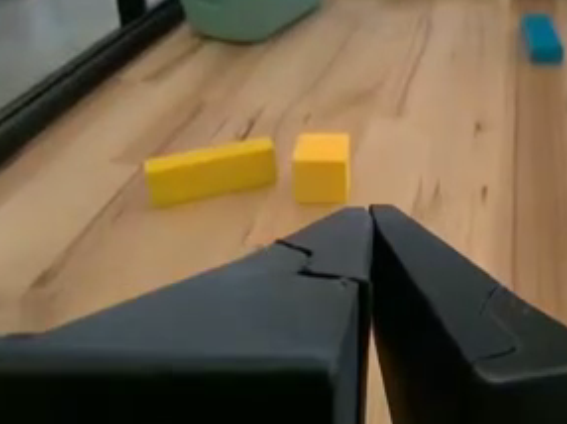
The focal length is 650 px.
If some code reports x(the yellow block at (195, 175)) < x(the yellow cube at (324, 149)) for this photo, which way across the image, left or right, does its x-axis run?
Answer: right
Quick one: tapping the yellow cube at (324, 149) to move it farther from the yellow block at (195, 175). left or right side, as seen in the image?
Answer: left
